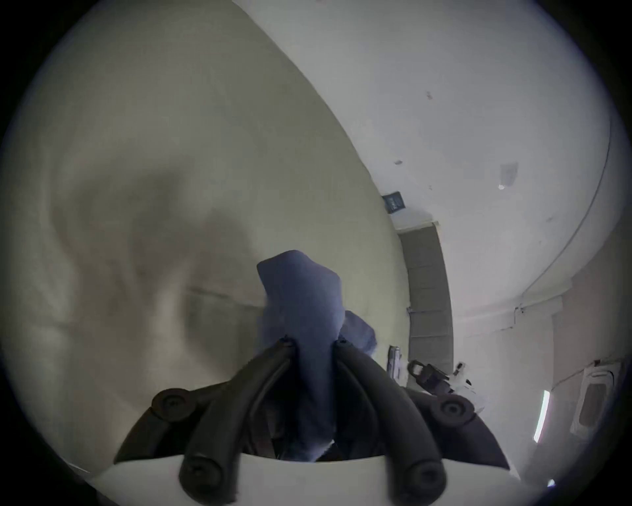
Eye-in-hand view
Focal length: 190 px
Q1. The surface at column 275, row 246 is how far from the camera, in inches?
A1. I'd estimate 10.6 in.

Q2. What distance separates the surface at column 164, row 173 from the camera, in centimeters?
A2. 14.0 cm from the camera.

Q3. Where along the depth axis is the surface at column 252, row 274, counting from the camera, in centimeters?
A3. 22.6 cm, roughly.

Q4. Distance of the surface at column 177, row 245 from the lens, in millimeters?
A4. Roughly 151 mm from the viewpoint.

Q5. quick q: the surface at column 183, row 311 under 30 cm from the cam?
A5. yes

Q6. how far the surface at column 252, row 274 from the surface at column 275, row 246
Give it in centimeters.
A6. Roughly 6.0 cm in a straight line.

